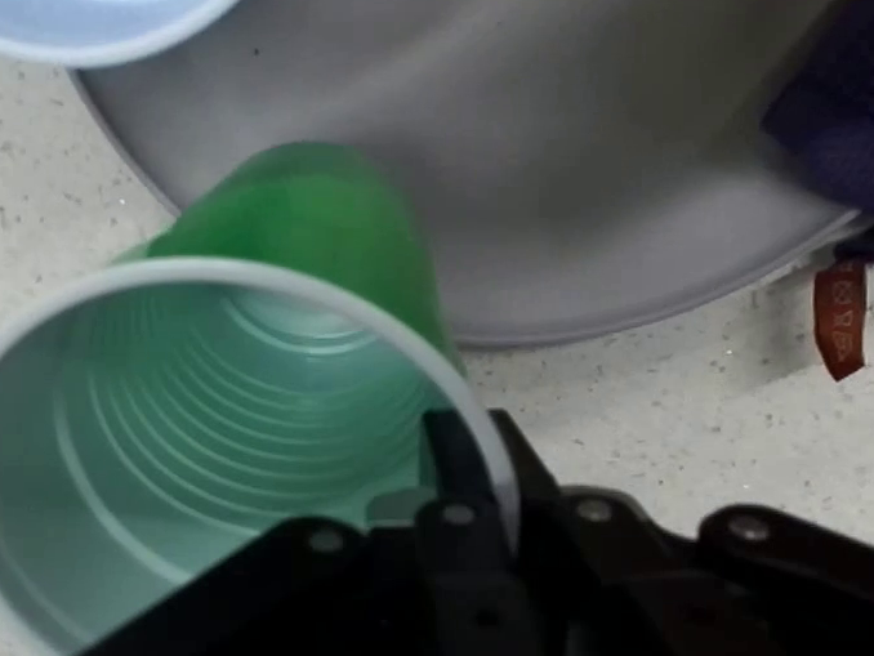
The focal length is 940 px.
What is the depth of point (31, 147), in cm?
29.4
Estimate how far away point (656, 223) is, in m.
0.28
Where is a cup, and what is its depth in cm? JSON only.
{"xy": [191, 406], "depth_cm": 22.0}
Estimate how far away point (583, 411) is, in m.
0.32
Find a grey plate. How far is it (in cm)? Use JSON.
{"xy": [540, 56], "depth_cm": 26.2}
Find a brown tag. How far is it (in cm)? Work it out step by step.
Pixel: (838, 284)
Opposite edges: (839, 262), (839, 379)
Size in pixels = 379 - 262 = 117 px
Real size: about 3.5 cm
Distance = focal length * real size / size in pixels = 940 * 3.5 / 117 = 28.1 cm
